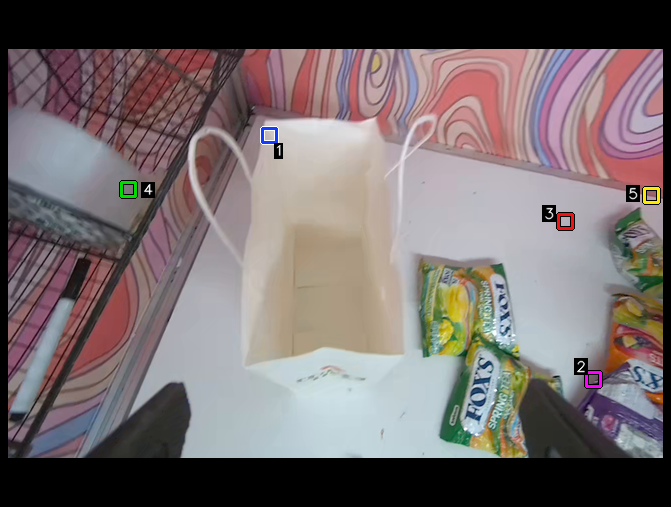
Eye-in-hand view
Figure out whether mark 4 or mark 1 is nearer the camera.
Mark 4 is closer to the camera.
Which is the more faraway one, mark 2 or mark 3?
That would be mark 3.
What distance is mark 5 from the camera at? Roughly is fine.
It's roughly 621 mm from the lens.
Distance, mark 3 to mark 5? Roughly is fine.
approx 206 mm
